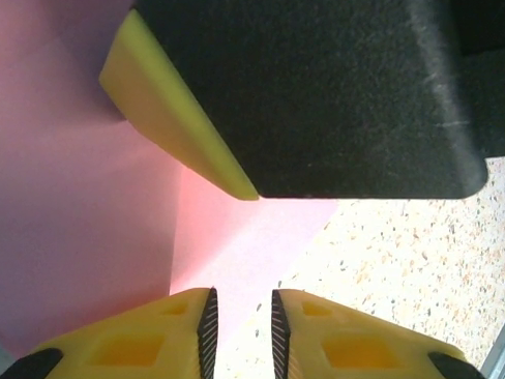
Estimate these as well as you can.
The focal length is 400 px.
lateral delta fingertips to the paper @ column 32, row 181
That's 4.4 centimeters to the left.
